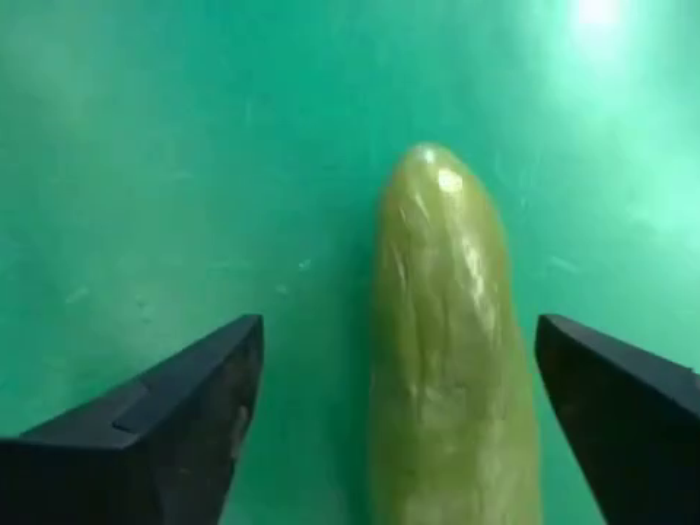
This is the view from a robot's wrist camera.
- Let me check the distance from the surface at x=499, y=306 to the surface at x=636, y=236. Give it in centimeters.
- Looks like 10.2 centimeters.
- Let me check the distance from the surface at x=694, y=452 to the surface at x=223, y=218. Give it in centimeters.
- Looks like 14.0 centimeters.
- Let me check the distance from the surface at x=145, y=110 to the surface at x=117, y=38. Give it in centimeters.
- Looks like 3.0 centimeters.
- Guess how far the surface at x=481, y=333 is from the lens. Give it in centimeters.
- It's 11.6 centimeters away.
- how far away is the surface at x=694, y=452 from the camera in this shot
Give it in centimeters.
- It's 6.1 centimeters away.
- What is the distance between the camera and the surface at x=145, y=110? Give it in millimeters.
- Maybe 167 millimeters.
